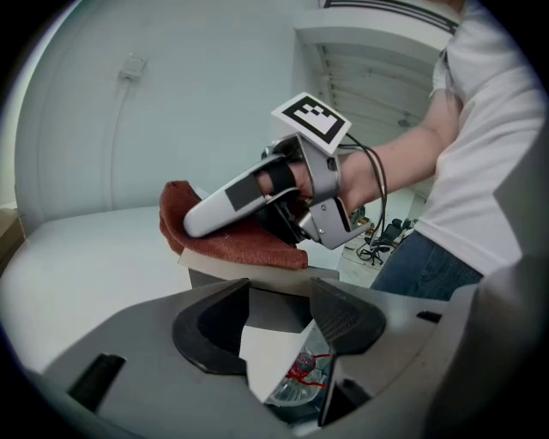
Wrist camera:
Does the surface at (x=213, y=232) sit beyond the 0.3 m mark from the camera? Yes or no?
No.

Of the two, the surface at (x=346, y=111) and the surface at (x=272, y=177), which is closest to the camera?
The surface at (x=272, y=177).

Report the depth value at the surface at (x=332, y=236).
0.128 m.

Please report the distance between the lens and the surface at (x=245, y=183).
0.112 m.

